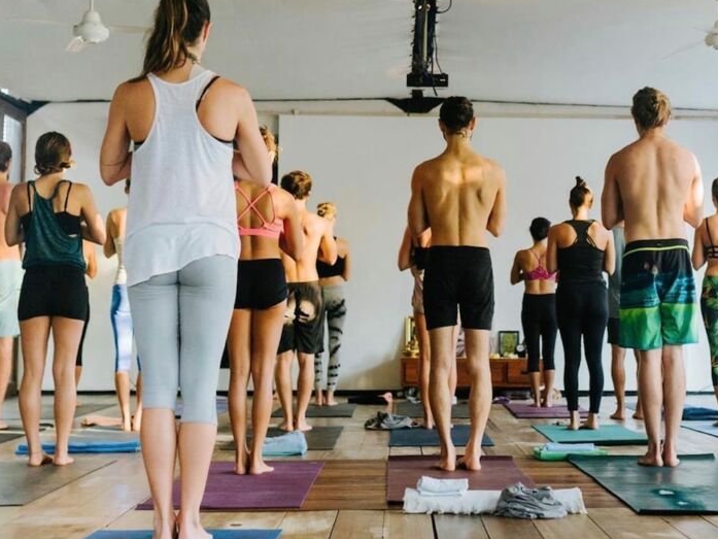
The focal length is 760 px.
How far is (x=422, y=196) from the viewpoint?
3.62 m

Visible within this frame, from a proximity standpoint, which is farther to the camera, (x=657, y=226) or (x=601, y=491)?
(x=657, y=226)

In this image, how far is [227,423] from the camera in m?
6.13

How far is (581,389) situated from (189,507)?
24.4 ft

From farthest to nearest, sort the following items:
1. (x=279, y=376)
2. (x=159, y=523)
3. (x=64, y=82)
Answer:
(x=64, y=82), (x=279, y=376), (x=159, y=523)

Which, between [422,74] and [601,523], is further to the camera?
[422,74]

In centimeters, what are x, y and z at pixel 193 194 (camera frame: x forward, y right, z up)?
(222, -47, 21)

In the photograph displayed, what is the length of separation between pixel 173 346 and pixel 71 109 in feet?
26.7

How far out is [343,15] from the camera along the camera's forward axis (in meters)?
6.87

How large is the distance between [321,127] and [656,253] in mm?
6333

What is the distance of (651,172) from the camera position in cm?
370

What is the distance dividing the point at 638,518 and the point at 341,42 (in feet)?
19.5

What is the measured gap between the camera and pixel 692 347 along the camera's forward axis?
29.3 ft

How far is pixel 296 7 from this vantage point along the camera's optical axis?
667 cm

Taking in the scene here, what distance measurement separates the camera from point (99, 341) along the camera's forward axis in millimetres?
9351

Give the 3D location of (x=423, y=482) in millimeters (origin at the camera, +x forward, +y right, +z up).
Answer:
(2844, 245, -804)

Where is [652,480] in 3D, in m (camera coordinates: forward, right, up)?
(3.15, 1.25, -0.90)

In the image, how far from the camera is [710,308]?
213 inches

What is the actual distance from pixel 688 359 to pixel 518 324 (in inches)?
82.7

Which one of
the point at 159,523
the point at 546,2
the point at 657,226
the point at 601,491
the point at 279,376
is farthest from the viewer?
the point at 546,2

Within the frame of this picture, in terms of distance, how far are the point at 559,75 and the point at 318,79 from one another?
2647mm

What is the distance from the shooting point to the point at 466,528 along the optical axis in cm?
246

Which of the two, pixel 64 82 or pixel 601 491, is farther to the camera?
pixel 64 82
